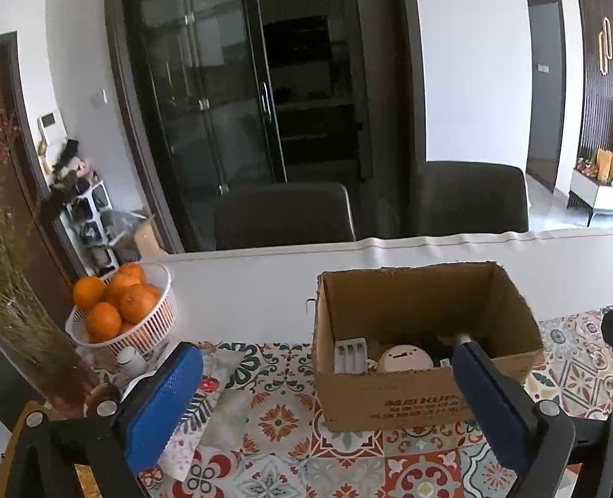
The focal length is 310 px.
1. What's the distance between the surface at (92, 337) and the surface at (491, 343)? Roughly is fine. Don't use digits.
twenty-five inches
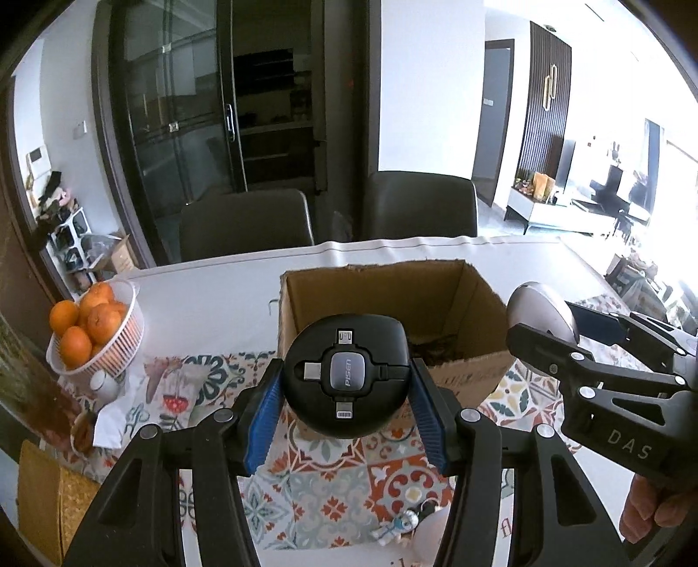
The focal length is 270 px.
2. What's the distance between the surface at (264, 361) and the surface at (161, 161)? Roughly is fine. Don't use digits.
fifty-eight inches
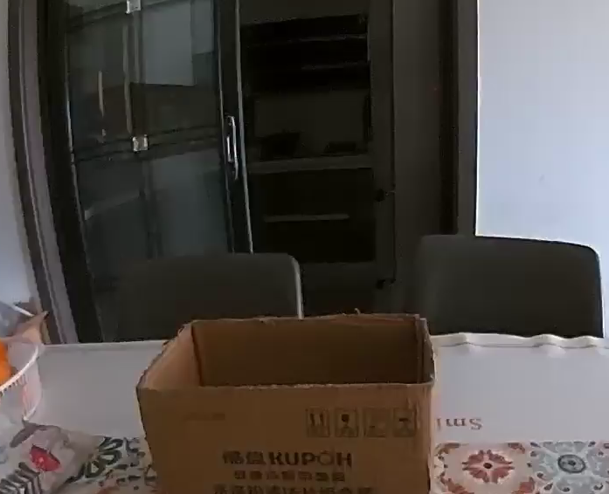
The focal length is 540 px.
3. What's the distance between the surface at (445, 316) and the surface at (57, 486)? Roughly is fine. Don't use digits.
twenty-nine inches
